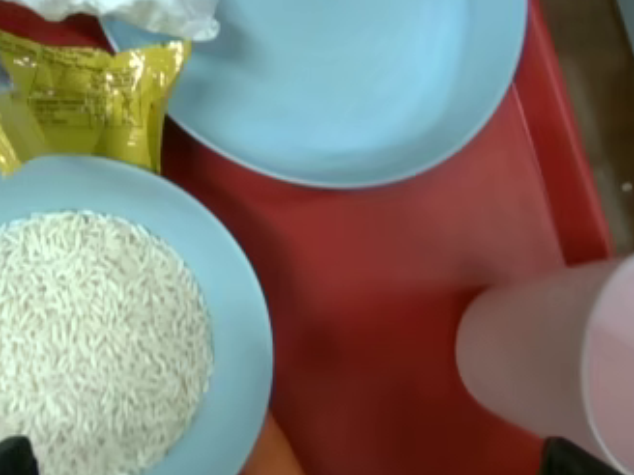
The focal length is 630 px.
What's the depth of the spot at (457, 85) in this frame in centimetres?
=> 27.1 cm
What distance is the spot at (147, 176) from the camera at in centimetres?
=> 18.1 cm
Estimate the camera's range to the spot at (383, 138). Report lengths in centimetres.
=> 26.2 cm
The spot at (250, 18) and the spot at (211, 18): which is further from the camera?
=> The spot at (250, 18)
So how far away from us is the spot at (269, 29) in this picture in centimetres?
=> 24.9 cm
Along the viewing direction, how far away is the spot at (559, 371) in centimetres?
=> 19.8 cm
